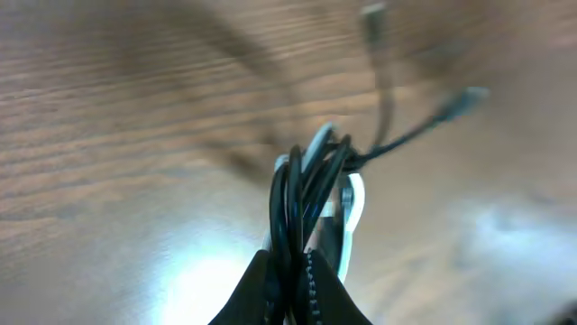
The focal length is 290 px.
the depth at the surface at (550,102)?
About 43.2 cm.
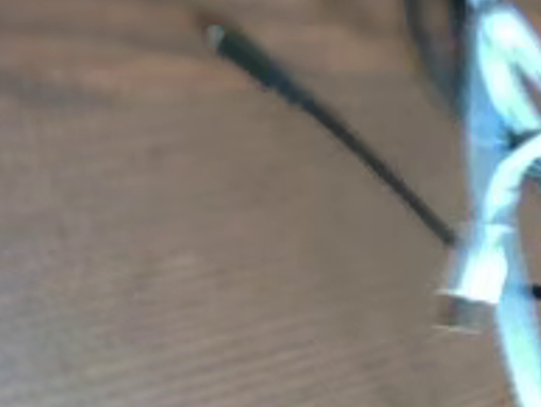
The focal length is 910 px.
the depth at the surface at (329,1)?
About 34.0 cm.
